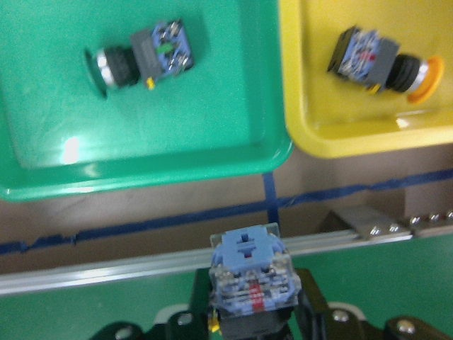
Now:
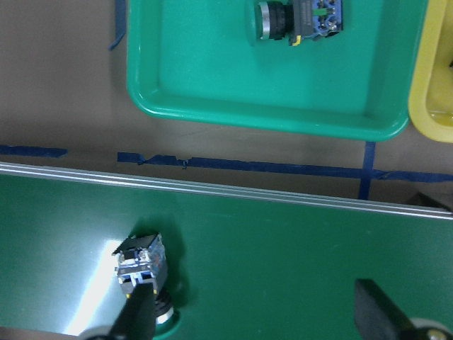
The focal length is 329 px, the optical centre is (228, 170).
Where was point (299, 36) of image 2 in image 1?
[149, 79]
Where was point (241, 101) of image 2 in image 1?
[115, 159]
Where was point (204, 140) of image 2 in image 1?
[86, 209]
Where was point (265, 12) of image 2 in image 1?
[102, 61]
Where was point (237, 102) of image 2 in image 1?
[110, 160]
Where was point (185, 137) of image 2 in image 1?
[63, 210]
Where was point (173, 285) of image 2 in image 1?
out of view
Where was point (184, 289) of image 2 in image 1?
out of view
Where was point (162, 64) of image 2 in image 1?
[14, 138]
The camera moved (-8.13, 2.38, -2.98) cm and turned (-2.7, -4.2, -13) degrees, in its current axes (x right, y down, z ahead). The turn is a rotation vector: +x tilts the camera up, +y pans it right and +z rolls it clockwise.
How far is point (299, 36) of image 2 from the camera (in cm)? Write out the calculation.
In image 1: (149, 79)
Lens distortion: small
Corrected for the turn = (149, 79) rotated by (2.7, 4.2, 13) degrees = (197, 51)
Shift in x = 197 - 299 = -102 px
Pixels from centre = 197 - 228 = -31 px
Depth = (focal length * move right - pixels from centre * move ahead) / shift = (329 * (-8.13) - (-31) * (-2.98)) / (-102) = (-2674.77 - 92.38) / (-102) = -2767.15 / (-102) = 27.1 cm
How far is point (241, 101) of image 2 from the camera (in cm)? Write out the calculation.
In image 1: (115, 159)
Lens distortion: small
Corrected for the turn = (115, 159) rotated by (2.7, 4.2, 13) degrees = (148, 122)
Shift in x = 148 - 241 = -93 px
Pixels from centre = 148 - 228 = -80 px
Depth = (focal length * move right - pixels from centre * move ahead) / shift = (329 * (-8.13) - (-80) * (-2.98)) / (-93) = (-2674.77 - 238.4) / (-93) = -2913.17 / (-93) = 31.3 cm
